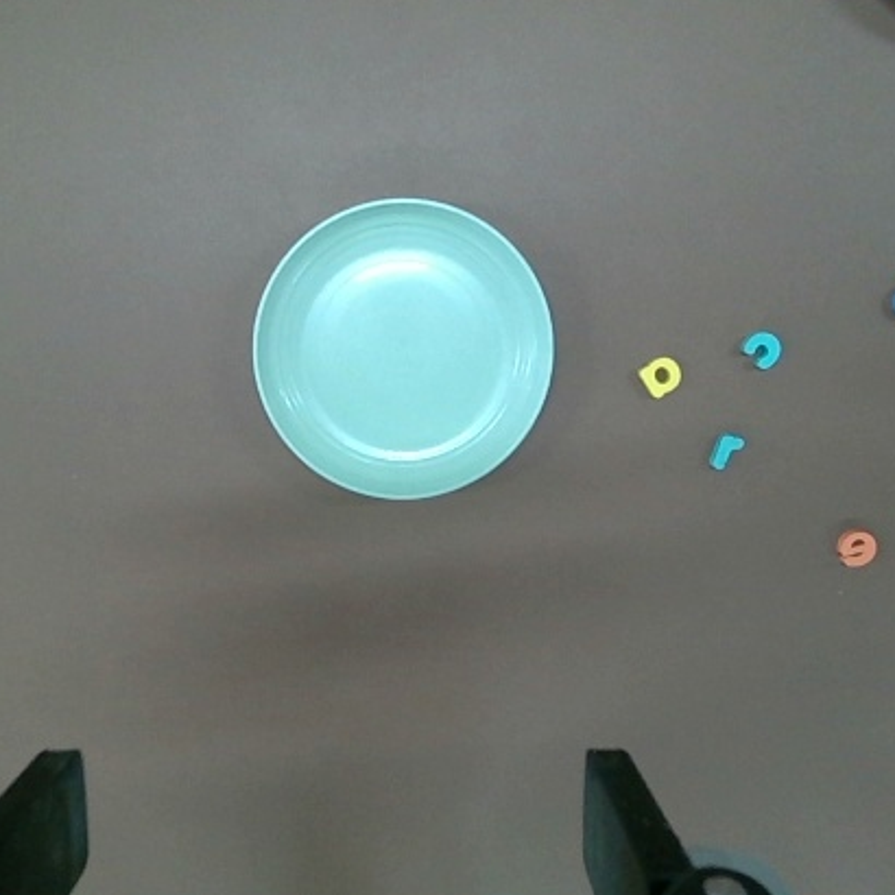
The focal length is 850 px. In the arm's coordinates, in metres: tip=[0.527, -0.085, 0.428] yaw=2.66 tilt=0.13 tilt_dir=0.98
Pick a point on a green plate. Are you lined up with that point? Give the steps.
Green plate: at (400, 330)
Spot straight below the gripper: (384, 405)
Error right in the picture ≈ 0.013 m
Error up in the picture ≈ 0.051 m
Picture right, in the arm's axes = (cos(yaw), sin(yaw)) = (cos(2.66), sin(2.66)) = (-0.886, 0.463)
Picture up, in the arm's axes = (-sin(yaw), cos(yaw)) = (-0.463, -0.886)
Move = error right × picture right + error up × picture up = 0.013 × (-0.886, 0.463) + 0.051 × (-0.463, -0.886) = (-0.035, -0.039) m
Goal = tip + move = (0.527, -0.085) + (-0.035, -0.039) = (0.492, -0.124) m
Distance to move = √((-0.035)² + (-0.039)²) = 0.052 m
Lined up (within 0.02 m)? 0.052 ≥ 0.02, so no
